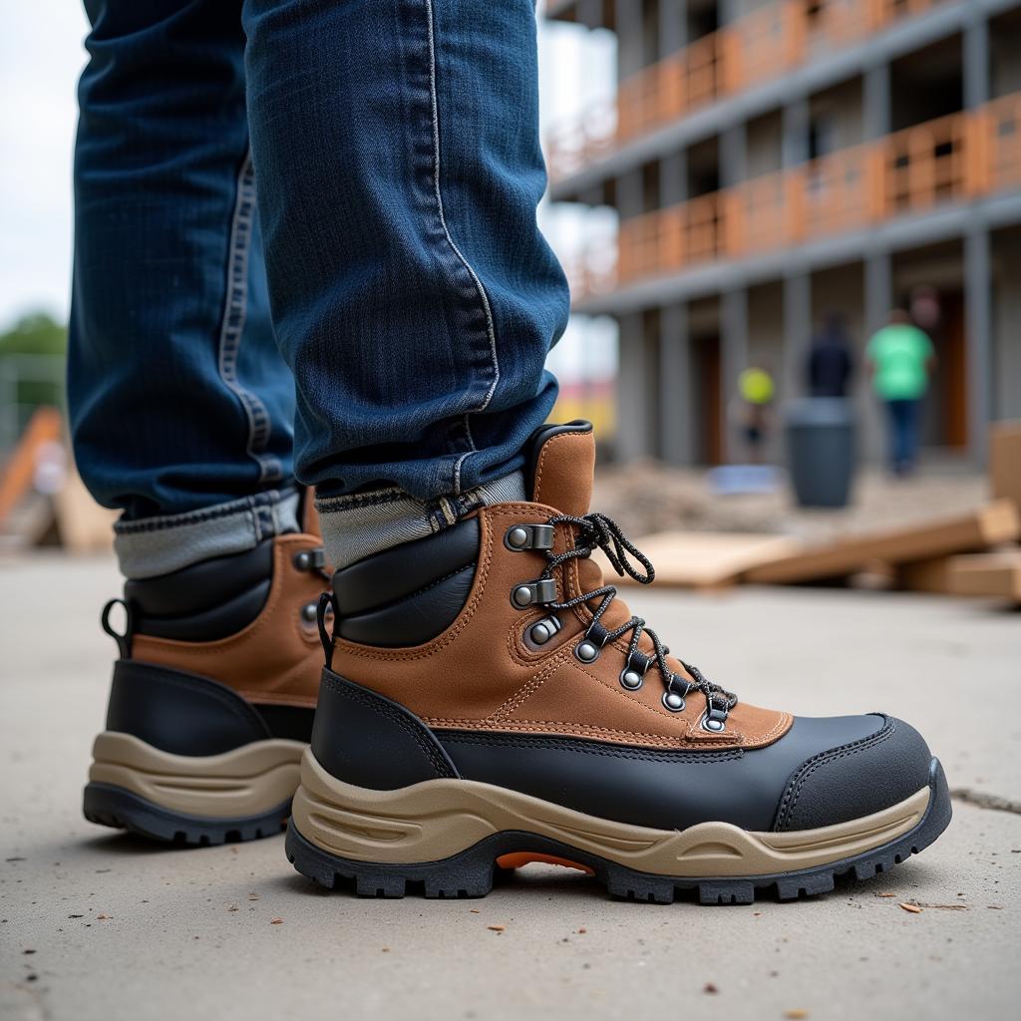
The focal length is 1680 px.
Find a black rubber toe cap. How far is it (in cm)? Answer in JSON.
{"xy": [856, 778], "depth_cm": 77.7}
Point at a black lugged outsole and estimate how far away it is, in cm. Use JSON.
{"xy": [606, 870], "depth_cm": 77.3}
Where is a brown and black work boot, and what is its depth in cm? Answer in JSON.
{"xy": [572, 729], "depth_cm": 78.5}
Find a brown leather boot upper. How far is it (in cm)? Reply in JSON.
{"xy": [548, 672], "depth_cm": 78.9}
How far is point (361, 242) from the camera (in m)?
0.762
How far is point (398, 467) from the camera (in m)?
0.767
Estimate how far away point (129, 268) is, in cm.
92.0
